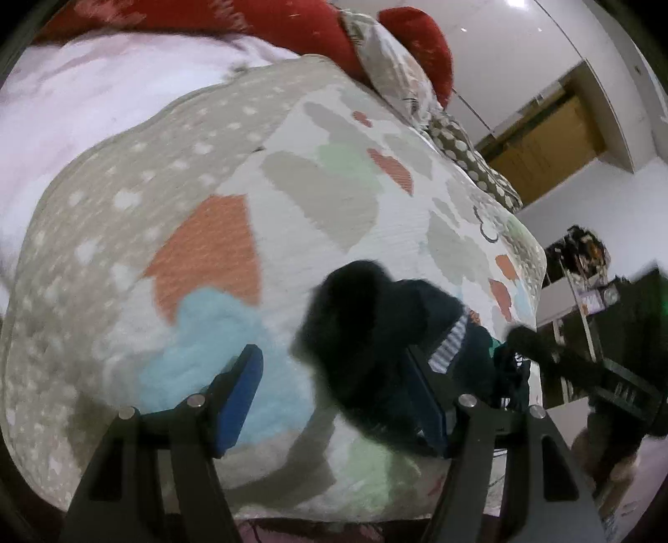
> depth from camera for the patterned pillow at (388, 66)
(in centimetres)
47.9 centimetres
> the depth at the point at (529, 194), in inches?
90.1 inches
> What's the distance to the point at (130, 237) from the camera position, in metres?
0.102 metres
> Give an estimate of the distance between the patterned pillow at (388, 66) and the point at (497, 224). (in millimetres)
517 millimetres
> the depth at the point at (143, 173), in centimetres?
12.2 centimetres
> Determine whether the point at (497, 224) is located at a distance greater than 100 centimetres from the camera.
No
